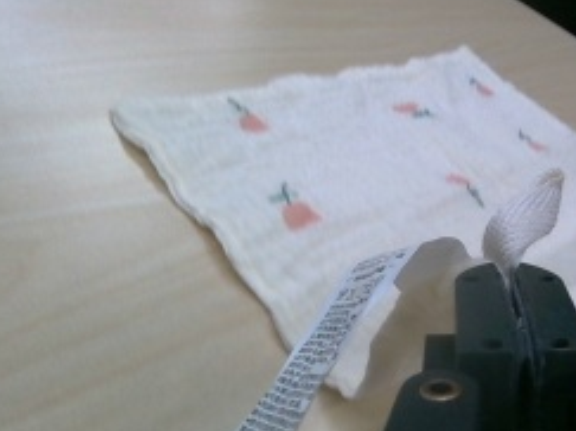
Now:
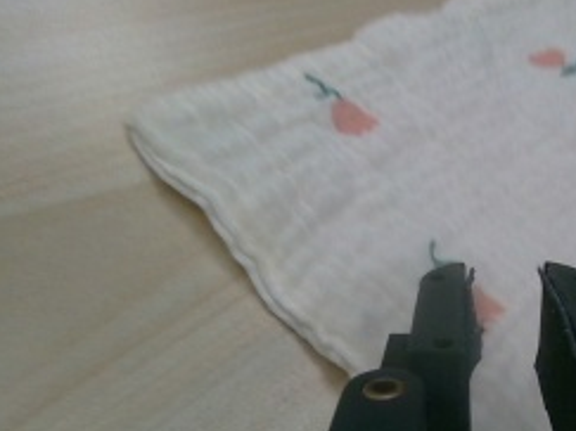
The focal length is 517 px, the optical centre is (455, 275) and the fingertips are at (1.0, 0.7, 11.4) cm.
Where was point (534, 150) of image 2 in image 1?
[376, 152]
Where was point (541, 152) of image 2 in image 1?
[381, 154]
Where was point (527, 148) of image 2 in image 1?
[371, 151]
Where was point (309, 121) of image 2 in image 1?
[224, 121]
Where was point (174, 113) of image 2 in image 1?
[139, 107]
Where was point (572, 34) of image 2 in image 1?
[432, 97]
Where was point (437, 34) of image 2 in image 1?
[325, 87]
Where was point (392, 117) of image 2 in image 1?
[280, 126]
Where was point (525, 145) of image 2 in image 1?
[370, 149]
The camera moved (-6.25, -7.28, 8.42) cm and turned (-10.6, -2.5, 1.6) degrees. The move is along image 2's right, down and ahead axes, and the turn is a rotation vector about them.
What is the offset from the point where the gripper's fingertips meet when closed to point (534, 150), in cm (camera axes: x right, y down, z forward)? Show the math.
Match in image 1: (376, 152)
Lens distortion: small
Corrected for the turn = (376, 152) rotated by (10.6, 2.5, -1.6) degrees = (390, 48)
Disparity in x = 390 - 534 = -144 px
Pixels from centre = 390 - 455 = -65 px
Depth = (focal length * move right - pixels from centre * move ahead) / disparity = (517 * (-6.25) - (-65) * 8.42) / (-144) = (-3231.25 - (-547.3)) / (-144) = -2683.95 / (-144) = 18.6 cm
Right of the camera = (x - centre x) * depth / focal length = (534 - 455) * 18.6 / 517 = 2.8 cm
Down from the camera = (y - centre y) * depth / focal length = (150 - 275) * 18.6 / 517 = -4.5 cm
Offset = (right, down, depth) - fingertips = (2.8, -4.5, 18.6) - (1.0, 0.7, 11.4) = (1.8, -5.2, 7.2) cm
Would the fingertips close on that exact spot? no
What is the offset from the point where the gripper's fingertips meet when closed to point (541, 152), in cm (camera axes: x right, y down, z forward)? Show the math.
Match in image 1: (381, 154)
Lens distortion: small
Corrected for the turn = (381, 154) rotated by (10.6, 2.5, -1.6) degrees = (395, 50)
Disparity in x = 395 - 541 = -146 px
Pixels from centre = 395 - 455 = -60 px
Depth = (focal length * move right - pixels from centre * move ahead) / disparity = (517 * (-6.25) - (-60) * 8.42) / (-146) = (-3231.25 - (-505.2)) / (-146) = -2726.05 / (-146) = 18.7 cm
Right of the camera = (x - centre x) * depth / focal length = (541 - 455) * 18.7 / 517 = 3.1 cm
Down from the camera = (y - centre y) * depth / focal length = (152 - 275) * 18.7 / 517 = -4.4 cm
Offset = (right, down, depth) - fingertips = (3.1, -4.4, 18.7) - (1.0, 0.7, 11.4) = (2.1, -5.1, 7.3) cm
Would the fingertips close on that exact spot? no
